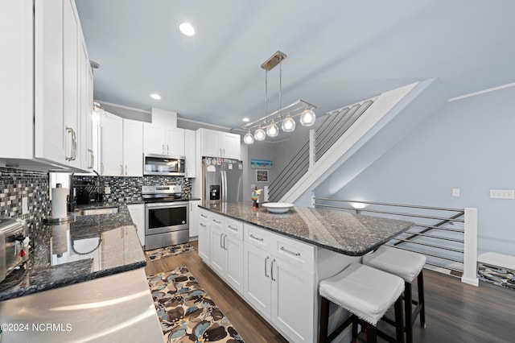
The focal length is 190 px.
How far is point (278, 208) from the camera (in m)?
2.16
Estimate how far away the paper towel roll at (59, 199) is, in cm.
163.1
